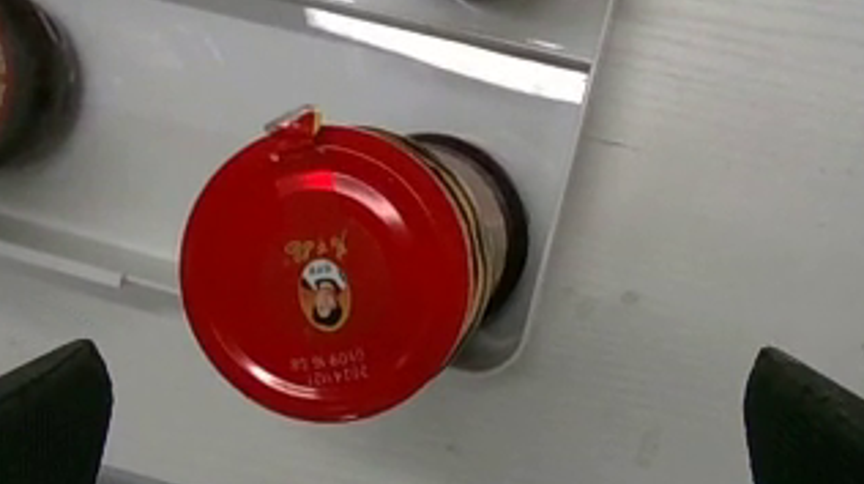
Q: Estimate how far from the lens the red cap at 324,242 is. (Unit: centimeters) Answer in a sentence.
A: The red cap at 324,242 appears at a camera distance of 22.7 centimeters.
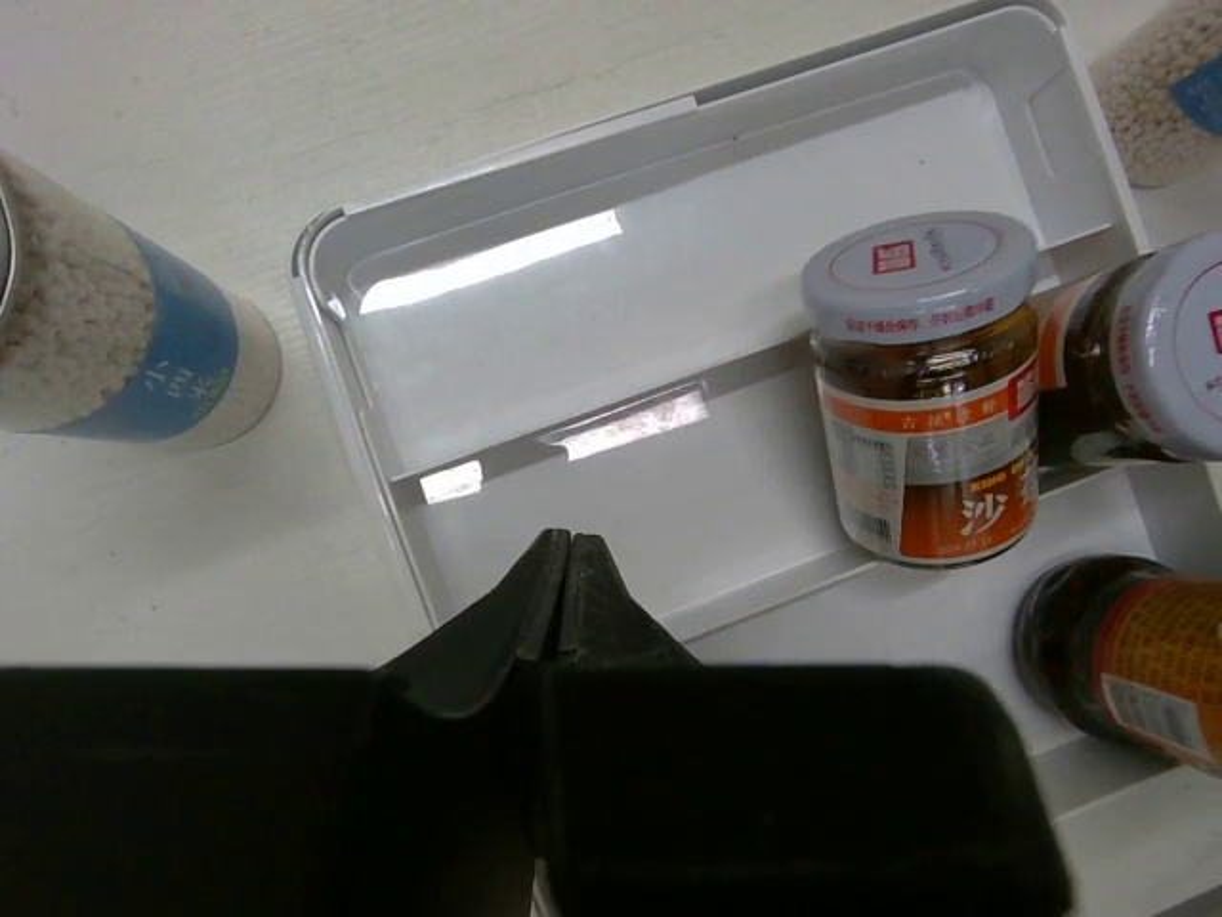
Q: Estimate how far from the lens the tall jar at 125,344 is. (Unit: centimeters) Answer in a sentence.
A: The tall jar at 125,344 appears at a camera distance of 17.2 centimeters.
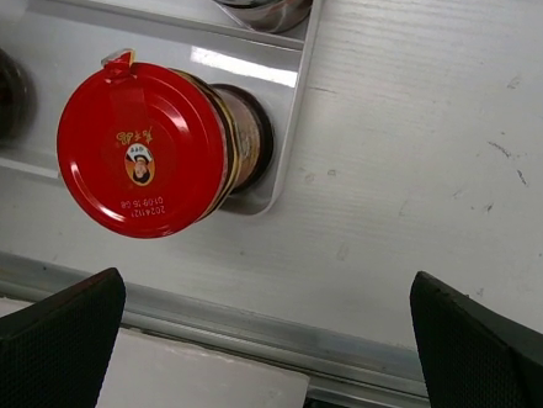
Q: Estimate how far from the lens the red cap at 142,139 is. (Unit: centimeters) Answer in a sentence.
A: The red cap at 142,139 appears at a camera distance of 17.2 centimeters.
